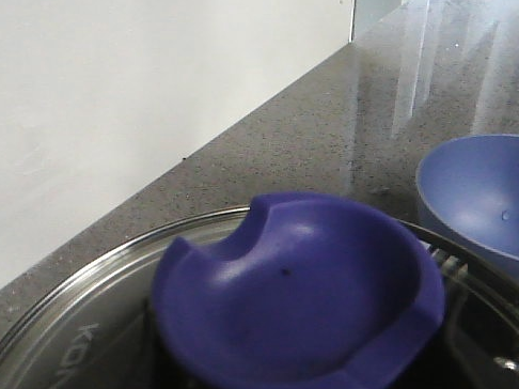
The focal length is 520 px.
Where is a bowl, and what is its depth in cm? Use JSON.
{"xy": [302, 312], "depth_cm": 11.3}
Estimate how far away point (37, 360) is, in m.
0.08
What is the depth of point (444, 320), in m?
0.11
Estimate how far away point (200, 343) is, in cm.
10.2
